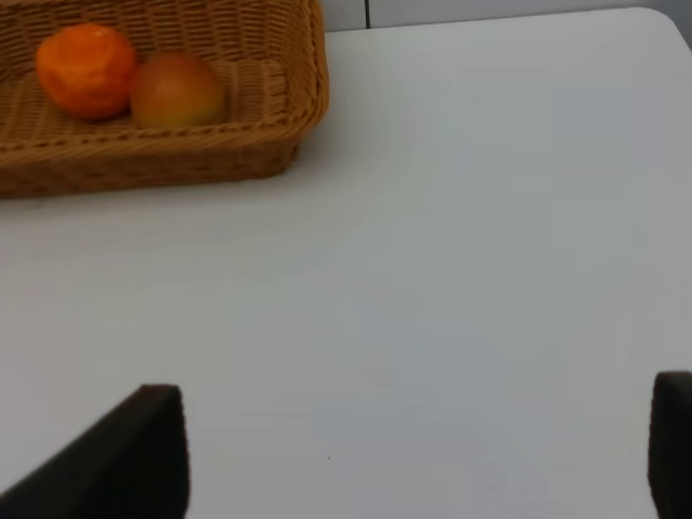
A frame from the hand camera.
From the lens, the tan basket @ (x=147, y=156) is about 49cm away.
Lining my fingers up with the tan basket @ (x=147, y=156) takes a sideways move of 16cm to the left.
